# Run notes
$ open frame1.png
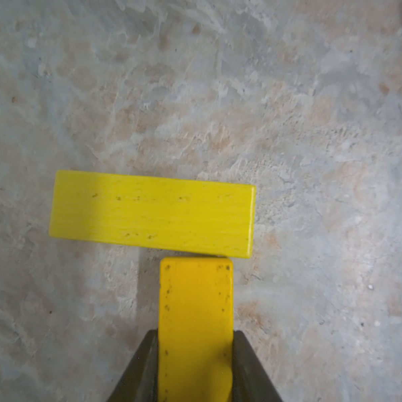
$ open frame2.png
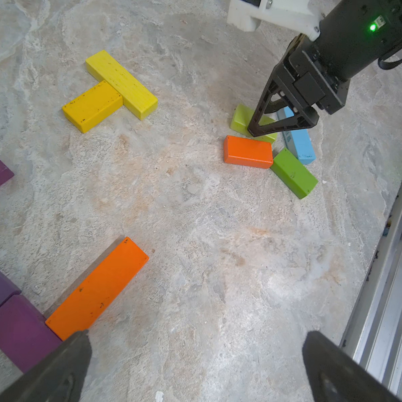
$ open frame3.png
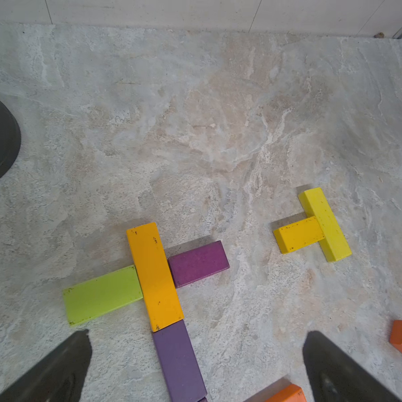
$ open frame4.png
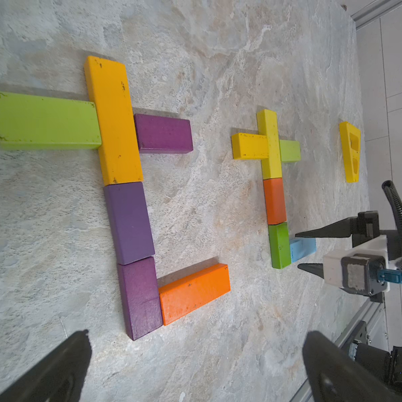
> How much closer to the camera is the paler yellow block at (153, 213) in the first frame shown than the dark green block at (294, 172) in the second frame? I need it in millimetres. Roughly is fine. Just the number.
188
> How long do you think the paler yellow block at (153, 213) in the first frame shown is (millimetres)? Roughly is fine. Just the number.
83
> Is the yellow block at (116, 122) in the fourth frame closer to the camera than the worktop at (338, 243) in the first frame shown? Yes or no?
No.
